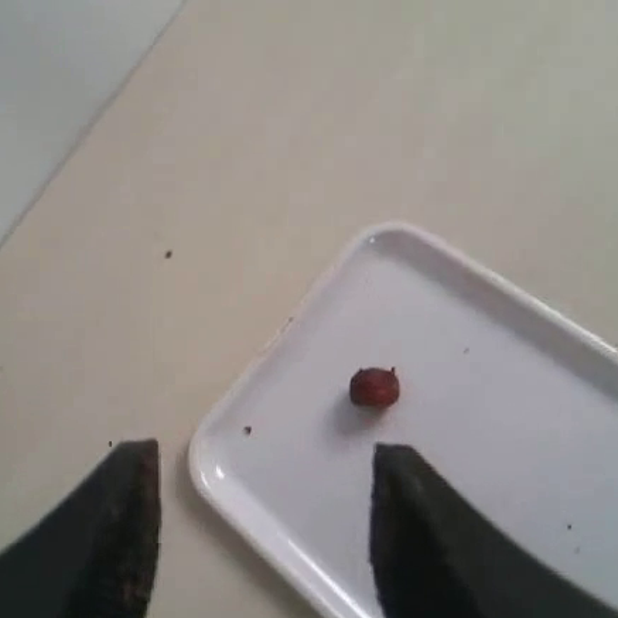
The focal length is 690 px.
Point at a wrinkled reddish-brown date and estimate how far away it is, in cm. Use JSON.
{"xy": [374, 385], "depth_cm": 35.6}
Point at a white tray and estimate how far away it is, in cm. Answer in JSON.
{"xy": [566, 441], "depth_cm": 34.5}
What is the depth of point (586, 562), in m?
0.328
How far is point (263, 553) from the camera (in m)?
0.361
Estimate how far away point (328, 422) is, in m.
0.378
